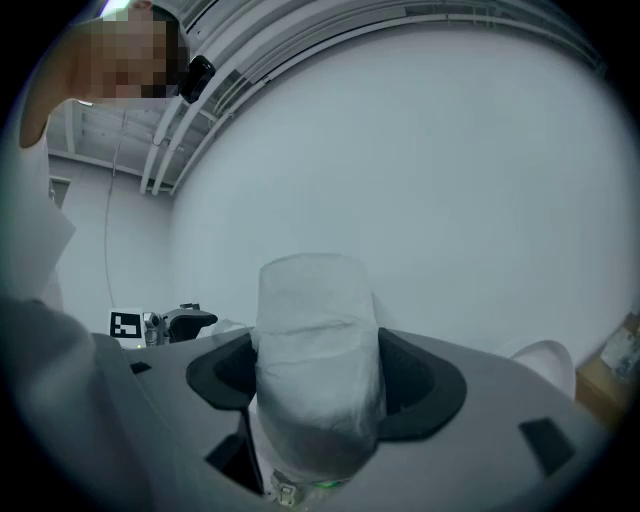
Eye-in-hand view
1. Could you tell me how far apart pixel <415, 158> and pixel <281, 158> really are?
Approximately 516 mm.
2. Is pixel <293, 224> more remote from the camera than pixel <262, 171>?
Nope
3. Determine whether pixel <392, 344> is positioned at a distance of less than 30 mm from the camera.
Nope
4. How far is pixel <405, 157> located from pixel <293, 224>?
Straight line: 413 mm.
5. between pixel <281, 158> and pixel <415, 158> which is further from camera
I think pixel <281, 158>.
6. Tell me the distance between pixel <262, 171> and pixel <392, 344>.
Close to 773 mm.
